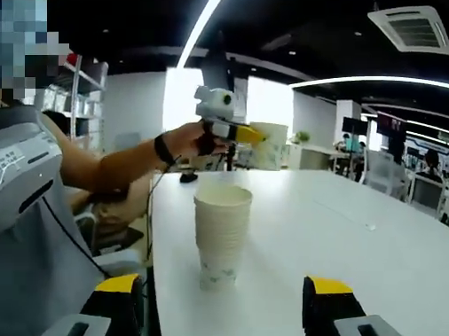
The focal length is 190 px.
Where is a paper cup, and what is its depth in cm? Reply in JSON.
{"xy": [269, 151], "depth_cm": 29.3}
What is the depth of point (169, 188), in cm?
72.2
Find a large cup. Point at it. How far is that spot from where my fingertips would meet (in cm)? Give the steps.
Where the fingertips would meet: pixel (235, 269), depth: about 12.8 cm
Large cup: pixel (232, 206), depth: about 20.1 cm
Forward = object depth - fingertip depth = 20.1 - 12.8 = 7.3 cm
Right of the fingertips: about 0.1 cm
Down from the fingertips: about -4.2 cm
Straight-line distance = sqrt(forward^2 + right^2 + down^2) = sqrt(7.3^2 + 0.1^2 + (-4.2)^2) = 8.4 cm
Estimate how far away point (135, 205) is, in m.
1.04
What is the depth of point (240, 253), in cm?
23.8
